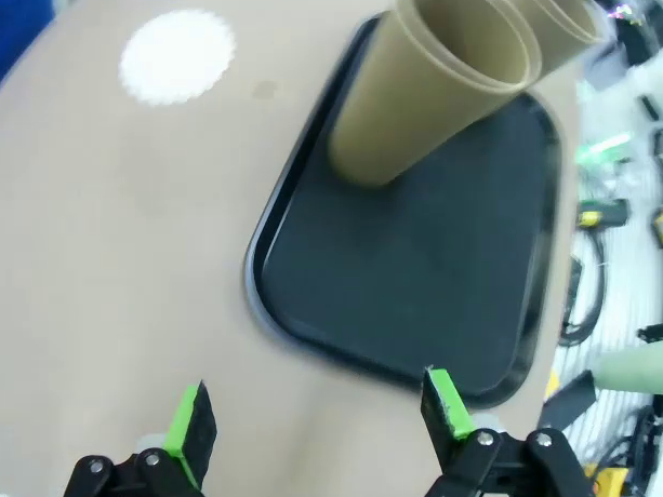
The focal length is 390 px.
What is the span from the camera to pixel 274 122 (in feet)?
1.00

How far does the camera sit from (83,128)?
26.0cm

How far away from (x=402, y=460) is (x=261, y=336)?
15.0cm

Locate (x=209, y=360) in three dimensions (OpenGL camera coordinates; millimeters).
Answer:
(-84, -77, -255)

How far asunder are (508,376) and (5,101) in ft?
1.68

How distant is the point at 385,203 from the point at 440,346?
124 millimetres

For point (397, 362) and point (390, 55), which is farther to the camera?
point (397, 362)

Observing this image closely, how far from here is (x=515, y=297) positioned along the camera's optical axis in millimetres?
333

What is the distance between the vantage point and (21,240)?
0.755 feet

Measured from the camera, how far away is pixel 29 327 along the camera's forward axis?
0.723 feet

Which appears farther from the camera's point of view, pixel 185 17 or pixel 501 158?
pixel 501 158

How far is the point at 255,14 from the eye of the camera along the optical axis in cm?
32.3

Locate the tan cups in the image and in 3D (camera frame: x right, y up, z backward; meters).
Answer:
(445, 83), at (0.053, 0.077, -0.167)

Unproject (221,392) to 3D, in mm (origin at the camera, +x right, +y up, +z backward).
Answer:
(-76, -100, -252)

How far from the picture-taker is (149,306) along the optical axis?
251 millimetres

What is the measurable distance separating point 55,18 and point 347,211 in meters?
0.35

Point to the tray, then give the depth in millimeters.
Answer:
[412,273], 308 millimeters

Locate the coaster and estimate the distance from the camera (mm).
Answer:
(176,57), 293 mm

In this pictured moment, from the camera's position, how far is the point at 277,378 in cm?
26.5

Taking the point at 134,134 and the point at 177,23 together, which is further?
the point at 177,23
